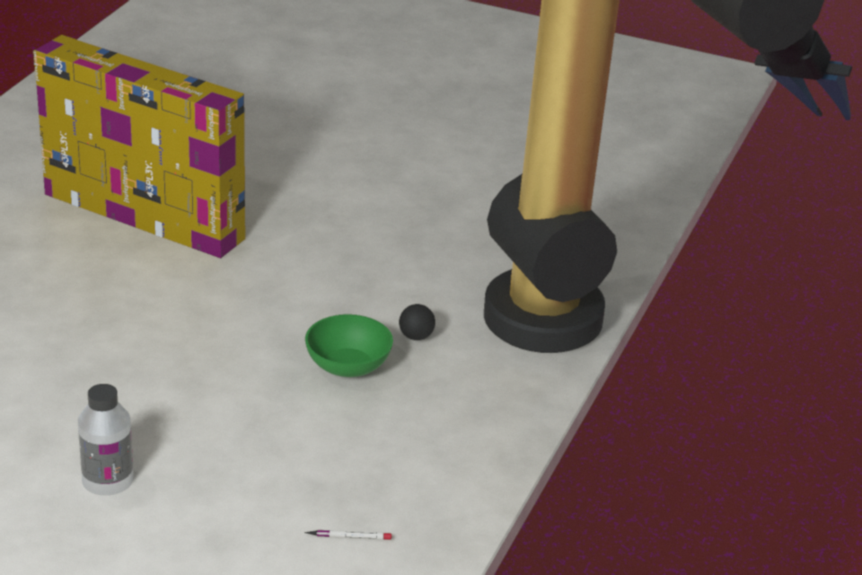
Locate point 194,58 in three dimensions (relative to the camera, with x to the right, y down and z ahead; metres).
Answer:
(-0.347, -0.335, 2.740)

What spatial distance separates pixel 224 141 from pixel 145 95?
0.112 meters

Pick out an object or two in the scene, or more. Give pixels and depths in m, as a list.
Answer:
- bowl (348, 344): 2.147 m
- bottle (105, 443): 1.878 m

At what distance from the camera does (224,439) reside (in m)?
2.001

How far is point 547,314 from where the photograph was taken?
2.165 metres

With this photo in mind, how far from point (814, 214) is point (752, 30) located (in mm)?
2153

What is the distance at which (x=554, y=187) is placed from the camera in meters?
2.072

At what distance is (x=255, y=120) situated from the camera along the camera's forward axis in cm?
259.2

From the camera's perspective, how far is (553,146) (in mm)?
2046

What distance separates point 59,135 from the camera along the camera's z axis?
233.4 cm

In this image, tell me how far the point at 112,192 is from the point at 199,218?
5.23 inches

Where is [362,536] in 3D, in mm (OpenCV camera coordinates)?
(-69, 250, 1875)

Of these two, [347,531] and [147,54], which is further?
[147,54]

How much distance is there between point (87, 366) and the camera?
82.64 inches

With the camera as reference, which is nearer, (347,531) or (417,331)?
(347,531)

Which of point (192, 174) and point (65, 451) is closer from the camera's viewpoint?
point (65, 451)

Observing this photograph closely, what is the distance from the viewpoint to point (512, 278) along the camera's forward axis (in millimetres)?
2182

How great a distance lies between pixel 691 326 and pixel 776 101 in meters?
1.019
